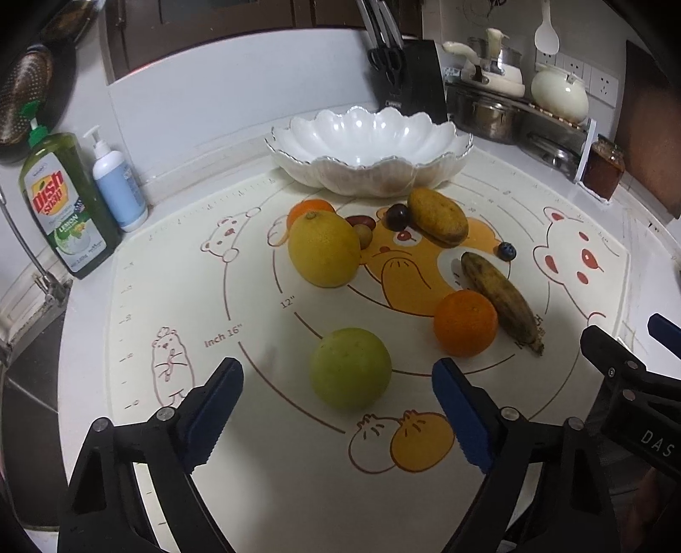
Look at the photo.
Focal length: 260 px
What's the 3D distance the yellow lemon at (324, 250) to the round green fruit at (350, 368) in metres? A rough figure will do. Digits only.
0.08
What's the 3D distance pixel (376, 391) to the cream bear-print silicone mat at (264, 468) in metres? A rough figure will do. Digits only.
0.08
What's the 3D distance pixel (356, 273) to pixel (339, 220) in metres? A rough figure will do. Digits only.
0.06
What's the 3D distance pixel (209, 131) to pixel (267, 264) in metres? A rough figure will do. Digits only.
0.32
